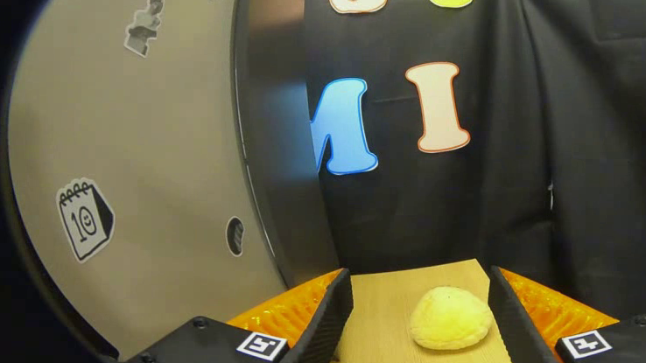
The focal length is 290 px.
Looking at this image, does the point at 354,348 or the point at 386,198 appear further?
the point at 386,198

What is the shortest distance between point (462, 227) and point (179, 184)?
809 millimetres

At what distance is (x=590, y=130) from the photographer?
19.62 inches

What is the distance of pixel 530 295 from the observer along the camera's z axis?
9.1 cm

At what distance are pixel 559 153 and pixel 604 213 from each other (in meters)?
0.263

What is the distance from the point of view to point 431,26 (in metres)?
0.705

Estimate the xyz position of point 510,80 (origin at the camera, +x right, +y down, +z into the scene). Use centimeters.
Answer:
(54.9, -35.4, 65.2)

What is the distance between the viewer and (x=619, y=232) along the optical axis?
44.9 centimetres

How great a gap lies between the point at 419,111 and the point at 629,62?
25.48 inches

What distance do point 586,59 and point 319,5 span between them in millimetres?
848

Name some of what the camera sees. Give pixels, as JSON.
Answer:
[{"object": "door", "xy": [146, 144]}]

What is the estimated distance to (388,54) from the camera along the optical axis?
2.422 ft

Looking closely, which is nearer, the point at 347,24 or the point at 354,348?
the point at 354,348

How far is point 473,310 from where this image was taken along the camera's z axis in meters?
0.450

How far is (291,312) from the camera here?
113 millimetres

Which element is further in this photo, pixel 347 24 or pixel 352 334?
pixel 347 24

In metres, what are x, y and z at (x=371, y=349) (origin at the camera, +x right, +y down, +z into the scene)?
(0.063, 0.397, 0.484)

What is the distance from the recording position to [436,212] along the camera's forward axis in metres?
0.795
